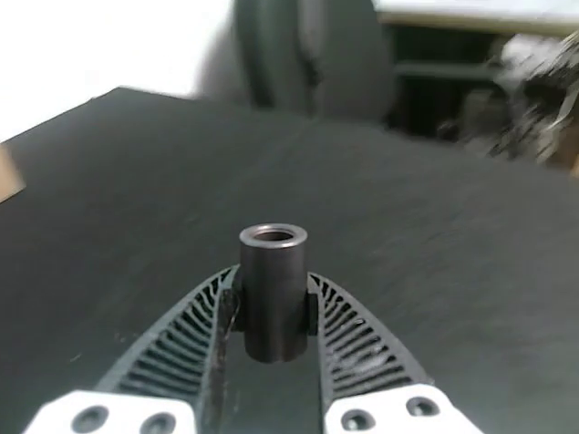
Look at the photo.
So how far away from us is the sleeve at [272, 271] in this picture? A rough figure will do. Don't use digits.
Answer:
one hundred fifteen millimetres
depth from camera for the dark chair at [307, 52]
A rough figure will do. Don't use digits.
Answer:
seven hundred thirty-six millimetres
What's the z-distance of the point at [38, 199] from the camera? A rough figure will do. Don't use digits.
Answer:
three hundred eighty-two millimetres
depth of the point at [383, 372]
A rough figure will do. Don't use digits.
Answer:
ninety-one millimetres
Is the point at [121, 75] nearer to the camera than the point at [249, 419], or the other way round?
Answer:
the point at [249, 419]
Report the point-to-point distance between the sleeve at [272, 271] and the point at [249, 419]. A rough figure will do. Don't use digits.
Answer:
one hundred forty-three millimetres
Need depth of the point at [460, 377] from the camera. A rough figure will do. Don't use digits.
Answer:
two hundred thirty-two millimetres
